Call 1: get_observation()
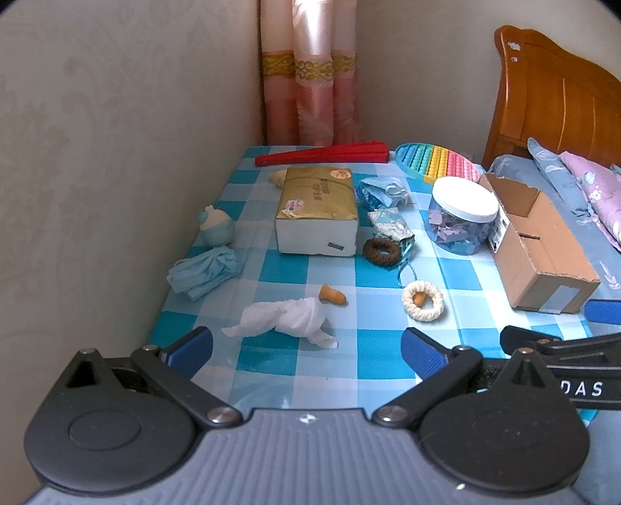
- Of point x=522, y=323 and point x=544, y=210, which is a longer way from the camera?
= point x=544, y=210
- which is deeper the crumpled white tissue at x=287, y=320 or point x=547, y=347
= crumpled white tissue at x=287, y=320
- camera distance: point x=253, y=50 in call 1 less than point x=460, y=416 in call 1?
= no
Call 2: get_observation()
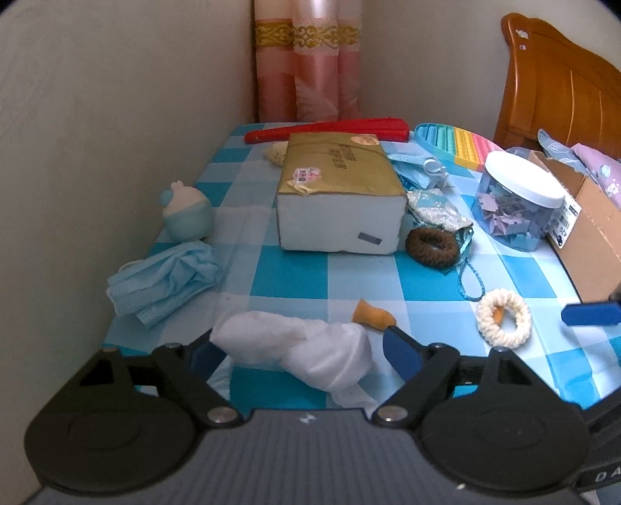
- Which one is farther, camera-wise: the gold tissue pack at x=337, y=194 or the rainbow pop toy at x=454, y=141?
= rainbow pop toy
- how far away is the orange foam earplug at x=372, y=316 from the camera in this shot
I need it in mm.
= 178
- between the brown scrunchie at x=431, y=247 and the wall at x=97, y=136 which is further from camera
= brown scrunchie
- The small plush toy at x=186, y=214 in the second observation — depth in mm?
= 220
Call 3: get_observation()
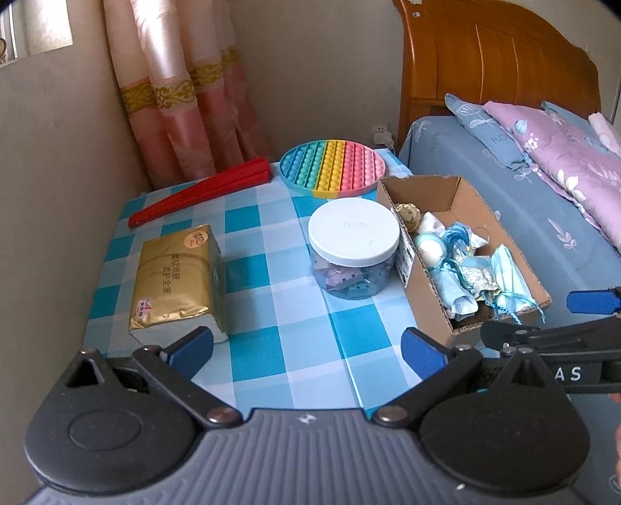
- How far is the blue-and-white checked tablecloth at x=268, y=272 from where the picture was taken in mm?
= 360
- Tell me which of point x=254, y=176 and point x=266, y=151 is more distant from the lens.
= point x=266, y=151
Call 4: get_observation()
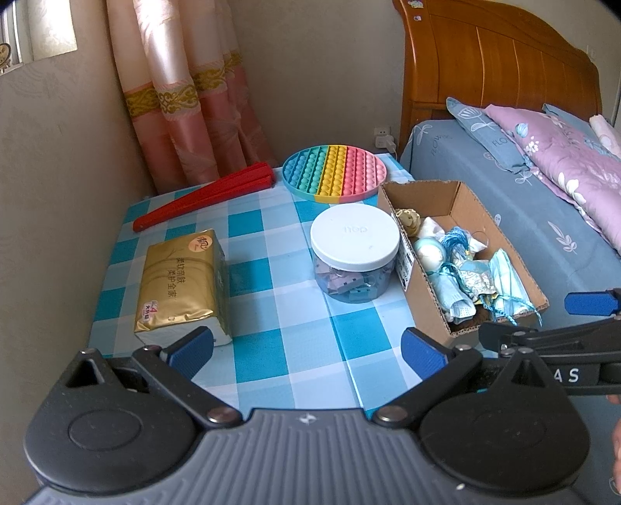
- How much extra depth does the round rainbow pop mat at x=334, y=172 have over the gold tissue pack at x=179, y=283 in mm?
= 219
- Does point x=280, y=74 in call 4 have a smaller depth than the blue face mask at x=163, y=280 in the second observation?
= no
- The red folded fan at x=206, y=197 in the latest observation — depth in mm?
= 483
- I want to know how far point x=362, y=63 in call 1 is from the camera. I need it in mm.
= 989
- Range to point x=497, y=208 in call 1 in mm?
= 325
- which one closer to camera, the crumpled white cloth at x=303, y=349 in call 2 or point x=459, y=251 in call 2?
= crumpled white cloth at x=303, y=349 in call 2
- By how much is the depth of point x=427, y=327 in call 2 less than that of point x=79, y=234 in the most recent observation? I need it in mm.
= 150
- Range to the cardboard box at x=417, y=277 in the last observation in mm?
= 279
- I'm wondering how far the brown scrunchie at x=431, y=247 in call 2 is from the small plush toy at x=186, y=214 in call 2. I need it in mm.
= 202
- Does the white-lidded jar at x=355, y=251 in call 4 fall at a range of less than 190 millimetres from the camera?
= no
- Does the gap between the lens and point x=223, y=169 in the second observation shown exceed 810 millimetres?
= no
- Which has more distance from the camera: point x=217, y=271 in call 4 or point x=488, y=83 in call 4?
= point x=488, y=83 in call 4
